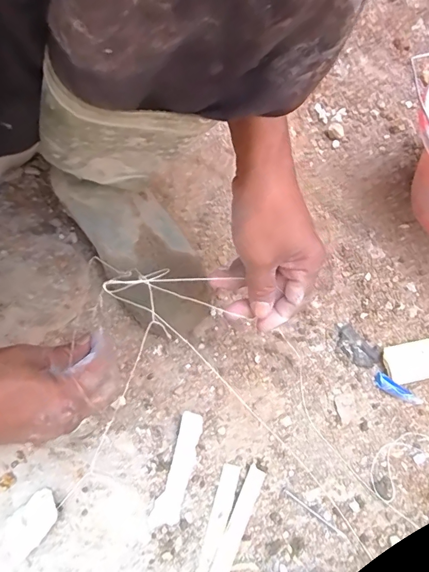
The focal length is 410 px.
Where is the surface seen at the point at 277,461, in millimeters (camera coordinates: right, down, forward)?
(65, 181, 420)

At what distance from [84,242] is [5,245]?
8.8cm

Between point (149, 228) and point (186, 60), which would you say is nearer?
point (186, 60)

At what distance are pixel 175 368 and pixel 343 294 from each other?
0.224 meters

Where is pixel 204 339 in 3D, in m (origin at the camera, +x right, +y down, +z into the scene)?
(-0.011, 0.061, 0.470)

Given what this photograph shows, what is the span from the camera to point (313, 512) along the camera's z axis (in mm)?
402

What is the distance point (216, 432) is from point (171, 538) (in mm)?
104

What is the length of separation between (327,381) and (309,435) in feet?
0.200

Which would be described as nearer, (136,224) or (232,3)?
(232,3)

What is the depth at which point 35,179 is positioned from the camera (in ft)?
1.672

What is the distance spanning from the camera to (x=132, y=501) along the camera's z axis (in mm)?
391

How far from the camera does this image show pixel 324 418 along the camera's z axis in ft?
1.431

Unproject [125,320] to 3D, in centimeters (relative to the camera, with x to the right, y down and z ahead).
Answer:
(-10.2, 4.0, 46.4)

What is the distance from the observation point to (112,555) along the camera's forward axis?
1.225 feet

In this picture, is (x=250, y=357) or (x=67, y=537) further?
(x=250, y=357)

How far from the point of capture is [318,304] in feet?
1.619

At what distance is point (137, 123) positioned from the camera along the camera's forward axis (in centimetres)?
23.3

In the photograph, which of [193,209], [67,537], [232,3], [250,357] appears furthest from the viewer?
[193,209]

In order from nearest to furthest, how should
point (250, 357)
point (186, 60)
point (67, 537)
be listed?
point (186, 60) → point (67, 537) → point (250, 357)

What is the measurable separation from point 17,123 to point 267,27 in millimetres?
216

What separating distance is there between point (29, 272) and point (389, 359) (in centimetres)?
41.7

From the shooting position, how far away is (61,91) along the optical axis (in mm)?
214

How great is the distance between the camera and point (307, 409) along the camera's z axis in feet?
1.448
